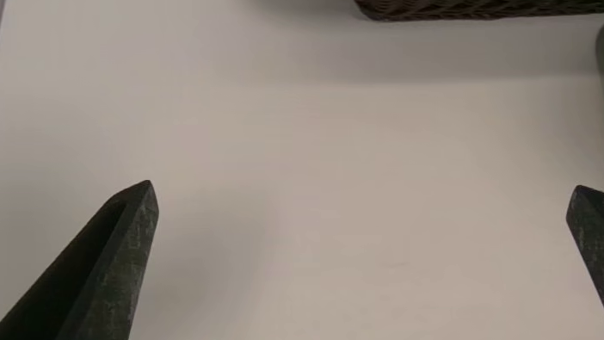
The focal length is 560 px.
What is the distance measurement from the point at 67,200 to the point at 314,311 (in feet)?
0.57

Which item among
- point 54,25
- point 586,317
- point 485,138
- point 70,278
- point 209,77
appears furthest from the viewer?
point 54,25

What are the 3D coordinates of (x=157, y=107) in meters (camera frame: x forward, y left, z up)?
(0.384, 0.097, 0.042)

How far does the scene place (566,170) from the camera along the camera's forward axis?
34.7 centimetres

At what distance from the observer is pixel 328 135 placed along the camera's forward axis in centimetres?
36.7

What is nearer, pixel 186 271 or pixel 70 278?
pixel 70 278

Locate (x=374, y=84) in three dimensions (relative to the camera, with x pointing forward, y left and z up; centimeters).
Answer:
(38.0, -5.0, 5.7)

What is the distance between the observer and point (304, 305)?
325 mm

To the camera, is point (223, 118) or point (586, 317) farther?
point (223, 118)

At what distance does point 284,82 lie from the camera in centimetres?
38.5

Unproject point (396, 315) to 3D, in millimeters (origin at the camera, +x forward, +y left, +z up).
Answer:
(319, -56, -85)

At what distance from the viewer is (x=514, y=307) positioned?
315 mm

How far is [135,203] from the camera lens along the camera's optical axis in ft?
0.37

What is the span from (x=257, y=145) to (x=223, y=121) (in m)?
0.03

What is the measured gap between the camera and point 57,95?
1.290 ft

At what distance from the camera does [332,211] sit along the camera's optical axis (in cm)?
34.7

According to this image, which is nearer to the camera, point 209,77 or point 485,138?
point 485,138

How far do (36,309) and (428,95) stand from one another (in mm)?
324

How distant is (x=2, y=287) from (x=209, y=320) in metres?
0.13

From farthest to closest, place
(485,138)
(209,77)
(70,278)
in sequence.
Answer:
(209,77) → (485,138) → (70,278)

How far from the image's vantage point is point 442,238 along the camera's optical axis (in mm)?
335

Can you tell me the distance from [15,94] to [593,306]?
0.40m

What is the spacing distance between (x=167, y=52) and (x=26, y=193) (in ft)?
0.44
